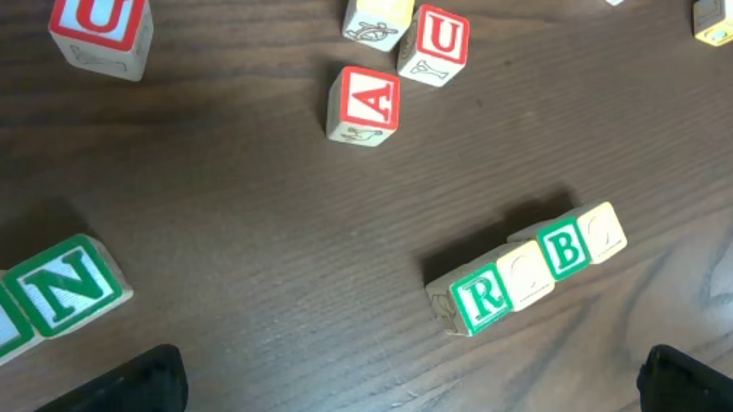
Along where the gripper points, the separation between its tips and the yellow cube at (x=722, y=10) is 12.9 in.
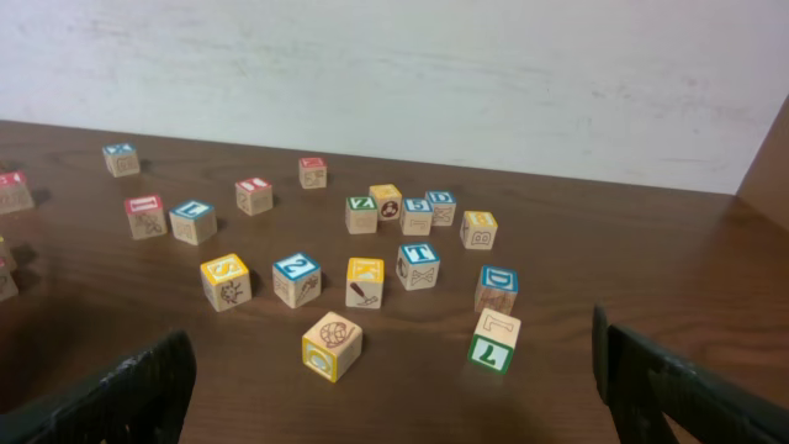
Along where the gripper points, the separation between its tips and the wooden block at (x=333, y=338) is 5.6 in.
